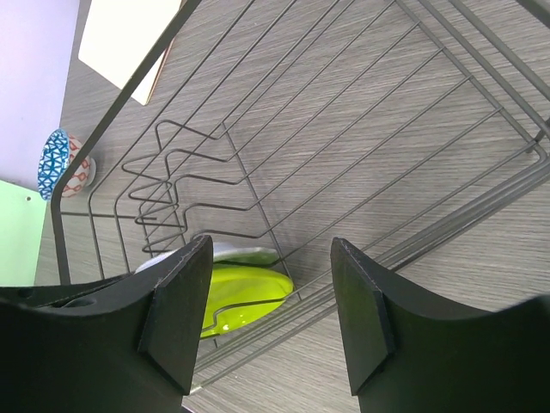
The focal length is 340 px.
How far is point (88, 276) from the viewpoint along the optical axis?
1.741 feet

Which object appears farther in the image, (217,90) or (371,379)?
(217,90)

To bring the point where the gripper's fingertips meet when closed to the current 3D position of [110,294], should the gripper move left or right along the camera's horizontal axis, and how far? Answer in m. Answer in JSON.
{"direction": "left", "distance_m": 0.038}

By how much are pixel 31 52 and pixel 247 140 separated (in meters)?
0.59

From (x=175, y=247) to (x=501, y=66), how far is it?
36.4 cm

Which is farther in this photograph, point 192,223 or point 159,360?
point 192,223

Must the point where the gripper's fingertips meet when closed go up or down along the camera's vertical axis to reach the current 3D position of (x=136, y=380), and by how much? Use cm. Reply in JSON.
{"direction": "down", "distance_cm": 2.0}

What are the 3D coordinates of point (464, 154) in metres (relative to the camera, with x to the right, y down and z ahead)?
(0.133, -0.037, 0.236)

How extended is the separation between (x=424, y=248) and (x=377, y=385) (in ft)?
0.60

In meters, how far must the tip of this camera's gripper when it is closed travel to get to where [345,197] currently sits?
0.15

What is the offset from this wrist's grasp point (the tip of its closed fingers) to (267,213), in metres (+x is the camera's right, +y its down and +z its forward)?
(-0.006, -0.010, 0.184)

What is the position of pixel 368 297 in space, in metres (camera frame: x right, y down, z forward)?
(0.024, 0.024, 0.089)

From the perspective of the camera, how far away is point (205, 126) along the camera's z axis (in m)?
0.41

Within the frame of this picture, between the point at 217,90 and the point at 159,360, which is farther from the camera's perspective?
the point at 217,90

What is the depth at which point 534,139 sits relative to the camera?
214mm

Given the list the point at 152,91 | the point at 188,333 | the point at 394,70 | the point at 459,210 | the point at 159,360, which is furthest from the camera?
the point at 152,91

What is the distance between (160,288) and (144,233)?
390 mm

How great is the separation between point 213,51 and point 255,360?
0.36 metres

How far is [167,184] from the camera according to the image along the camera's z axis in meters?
0.44

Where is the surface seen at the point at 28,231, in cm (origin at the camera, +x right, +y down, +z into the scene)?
(-49.8, 5.0, 66.9)

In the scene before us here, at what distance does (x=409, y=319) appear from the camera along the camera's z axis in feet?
0.20

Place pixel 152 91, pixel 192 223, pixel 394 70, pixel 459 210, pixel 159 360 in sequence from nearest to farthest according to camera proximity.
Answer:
pixel 159 360
pixel 459 210
pixel 394 70
pixel 192 223
pixel 152 91

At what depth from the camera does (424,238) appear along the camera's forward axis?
0.804 ft

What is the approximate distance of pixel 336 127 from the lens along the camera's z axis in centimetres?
30.0

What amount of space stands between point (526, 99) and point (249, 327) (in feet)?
0.95

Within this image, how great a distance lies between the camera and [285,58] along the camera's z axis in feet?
1.13

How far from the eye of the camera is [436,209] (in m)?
0.24
